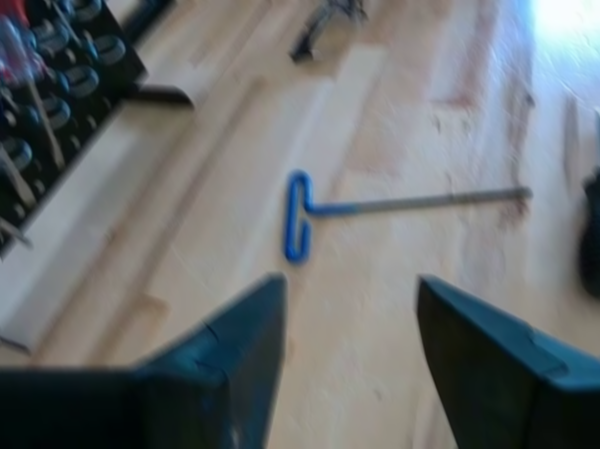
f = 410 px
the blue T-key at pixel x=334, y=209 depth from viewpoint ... 29.7 centimeters
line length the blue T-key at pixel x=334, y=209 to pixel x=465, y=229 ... 9.1 centimeters
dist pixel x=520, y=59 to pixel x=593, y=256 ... 20.6 centimeters
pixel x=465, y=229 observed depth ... 26.8 centimeters
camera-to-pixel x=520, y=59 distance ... 34.6 centimeters
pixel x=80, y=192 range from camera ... 37.1 centimeters
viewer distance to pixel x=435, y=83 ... 35.2 centimeters
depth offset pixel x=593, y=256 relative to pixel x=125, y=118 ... -19.9 centimeters
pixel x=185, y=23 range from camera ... 50.9 centimeters
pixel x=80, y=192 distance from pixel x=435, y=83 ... 33.4 centimeters
